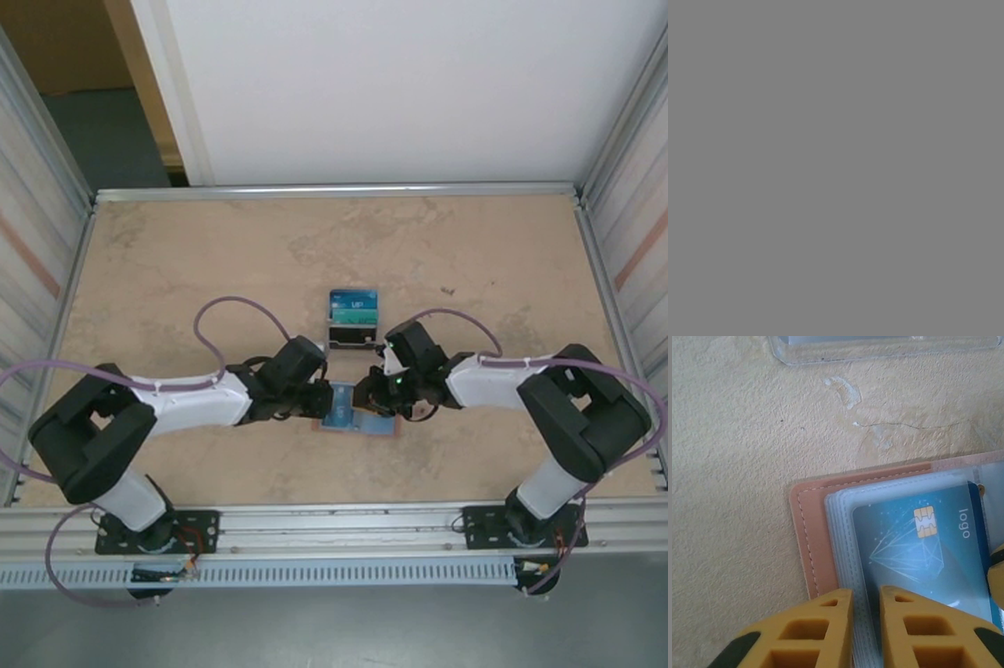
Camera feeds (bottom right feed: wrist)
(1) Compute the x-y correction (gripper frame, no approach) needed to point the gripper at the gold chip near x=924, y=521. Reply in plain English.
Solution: Adjust 2.2 cm to the right and 2.1 cm up.
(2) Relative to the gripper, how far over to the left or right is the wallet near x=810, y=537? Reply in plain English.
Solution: Estimate: 2.0 cm to the left.
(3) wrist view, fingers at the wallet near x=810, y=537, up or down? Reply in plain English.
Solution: Shift up, then it points at the wallet near x=810, y=537.
